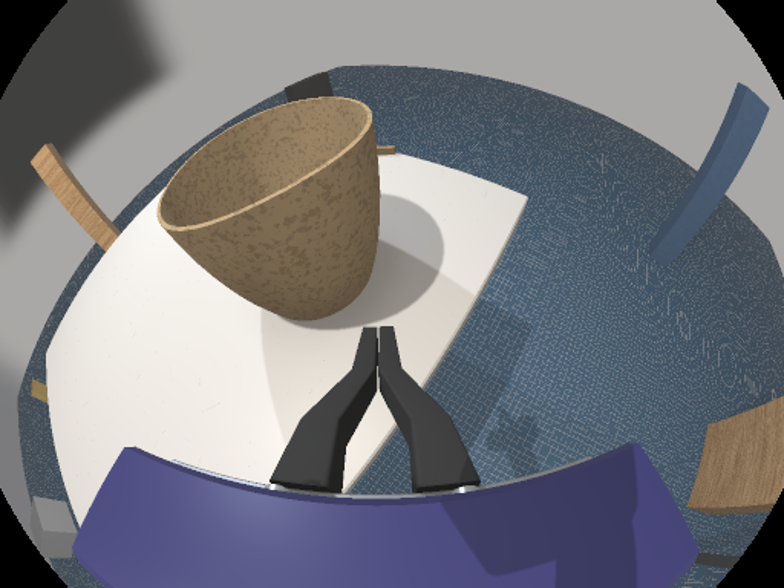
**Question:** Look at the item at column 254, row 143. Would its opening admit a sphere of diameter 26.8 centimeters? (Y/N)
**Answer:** N

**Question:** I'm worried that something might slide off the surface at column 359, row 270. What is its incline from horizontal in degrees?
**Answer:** 78°

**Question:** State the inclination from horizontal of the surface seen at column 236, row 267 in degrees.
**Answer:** 87°

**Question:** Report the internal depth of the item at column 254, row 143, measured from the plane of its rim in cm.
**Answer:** 14.2 centimeters

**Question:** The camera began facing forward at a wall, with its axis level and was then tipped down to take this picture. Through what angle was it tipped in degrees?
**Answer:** 58°

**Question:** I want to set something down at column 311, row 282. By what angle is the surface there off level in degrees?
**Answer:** 82°

